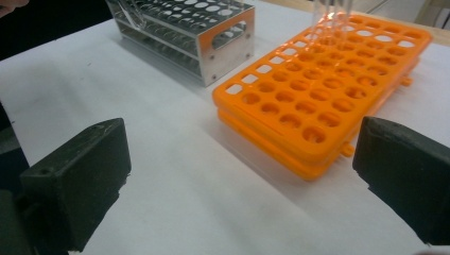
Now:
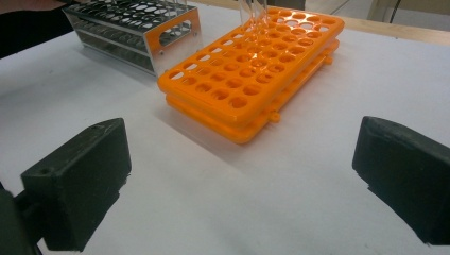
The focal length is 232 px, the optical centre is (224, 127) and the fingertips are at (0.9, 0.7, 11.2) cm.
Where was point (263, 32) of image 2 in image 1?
[330, 41]
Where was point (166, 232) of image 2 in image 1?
out of view
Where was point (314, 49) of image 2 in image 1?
[401, 70]
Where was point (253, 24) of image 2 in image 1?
[315, 30]
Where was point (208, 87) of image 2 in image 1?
[275, 110]
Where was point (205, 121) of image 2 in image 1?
[266, 148]
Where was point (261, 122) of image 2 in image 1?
[334, 157]
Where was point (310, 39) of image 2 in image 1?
[393, 57]
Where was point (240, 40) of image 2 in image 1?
[304, 50]
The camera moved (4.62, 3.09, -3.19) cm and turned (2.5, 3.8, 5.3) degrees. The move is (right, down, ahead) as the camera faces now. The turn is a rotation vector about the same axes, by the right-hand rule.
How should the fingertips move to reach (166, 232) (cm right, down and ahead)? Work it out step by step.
Same point in image 1: out of view, so can't triangulate
Depth by eye ≈ 18.7 cm
Right of the camera = (x − centre x) × depth / focal length = (166 − 224) × 18.7 / 232 = -4.7 cm
Down from the camera = (y − centre y) × depth / focal length = (232 − 127) × 18.7 / 232 = 8.5 cm
Offset = (right, down, depth) − fingertips = (-4.7, 8.5, 18.7) − (0.9, 0.7, 11.2) = (-5.6, 7.8, 7.5) cm
Would closing now pinch that exact spot? no
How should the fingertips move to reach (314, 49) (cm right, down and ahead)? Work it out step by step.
Same point in image 1: (401, 70)
Lens distortion: small
Without the rotation = (401, 70) rotated by (-2.5, -3.8, -5.3) degrees = (371, 68)
Disparity in x = 371 − 314 = 57 px
Pixels from centre = 371 − 224 = 147 px
Depth = (focal length × move right − pixels from centre × move ahead) / disparity = (232 × 4.62 − 147 × (-3.19)) / 57 = (1071.84 − (-468.93)) / 57 = 1540.77 / 57 = 27.0 cm
Right of the camera = (x − centre x) × depth / focal length = (314 − 224) × 27.0 / 232 = 10.5 cm
Down from the camera = (y − centre y) × depth / focal length = (49 − 127) × 27.0 / 232 = -9.1 cm
Offset = (right, down, depth) − fingertips = (10.5, -9.1, 27.0) − (0.9, 0.7, 11.2) = (9.6, -9.8, 15.8) cm
Would closing now pinch that exact spot? no
